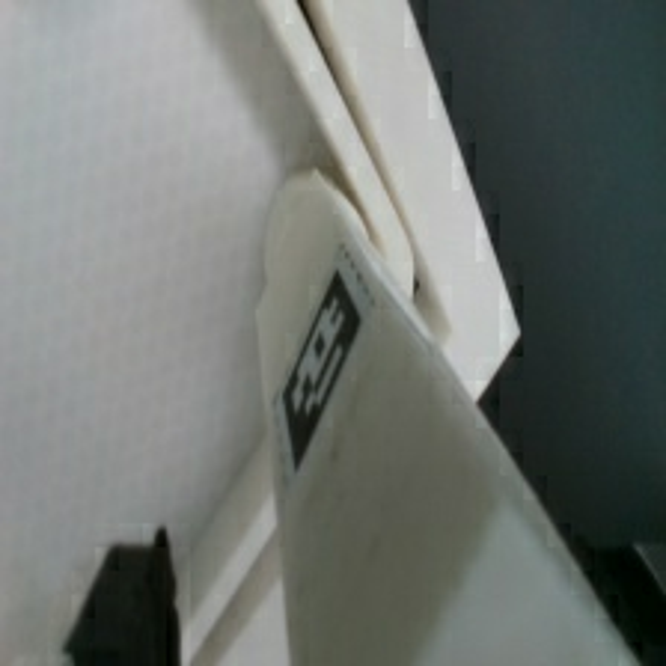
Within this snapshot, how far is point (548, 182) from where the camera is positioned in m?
0.193

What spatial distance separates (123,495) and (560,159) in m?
0.184

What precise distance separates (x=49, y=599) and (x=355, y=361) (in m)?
0.154

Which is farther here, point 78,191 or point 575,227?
point 575,227

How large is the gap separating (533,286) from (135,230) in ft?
0.515

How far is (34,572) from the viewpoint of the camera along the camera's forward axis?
0.552 feet

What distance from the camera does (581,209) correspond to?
199 mm

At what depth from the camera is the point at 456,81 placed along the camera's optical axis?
175 millimetres

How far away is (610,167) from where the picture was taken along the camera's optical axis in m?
0.198

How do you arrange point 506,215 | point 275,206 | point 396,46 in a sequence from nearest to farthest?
1. point 396,46
2. point 275,206
3. point 506,215

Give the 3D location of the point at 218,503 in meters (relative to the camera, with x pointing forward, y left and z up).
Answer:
(0.180, 0.046, -0.038)

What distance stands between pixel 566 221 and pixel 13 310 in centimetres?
20.7

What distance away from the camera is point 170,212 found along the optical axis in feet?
0.511

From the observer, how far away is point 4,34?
0.445 feet

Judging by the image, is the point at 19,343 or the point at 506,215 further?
the point at 506,215

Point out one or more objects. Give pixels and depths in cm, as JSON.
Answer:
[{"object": "leg", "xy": [322, 358], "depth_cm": 8.7}]

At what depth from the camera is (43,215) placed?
0.483ft

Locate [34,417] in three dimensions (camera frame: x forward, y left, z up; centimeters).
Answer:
(15.8, 10.2, -1.7)
